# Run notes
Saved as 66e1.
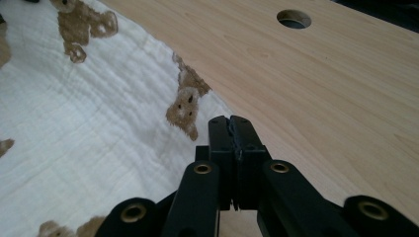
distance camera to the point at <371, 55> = 0.268 m
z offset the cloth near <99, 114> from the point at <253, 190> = 0.131 m
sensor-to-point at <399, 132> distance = 0.207 m
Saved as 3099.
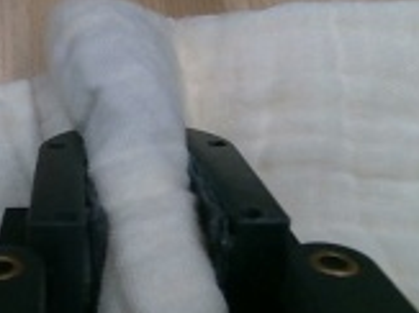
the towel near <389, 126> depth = 0.104 m
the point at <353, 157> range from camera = 0.101 m
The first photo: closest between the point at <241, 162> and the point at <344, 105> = the point at <241, 162>
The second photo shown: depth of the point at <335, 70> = 0.104 m
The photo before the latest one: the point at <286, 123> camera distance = 0.211 m
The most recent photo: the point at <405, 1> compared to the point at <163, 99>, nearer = the point at <163, 99>
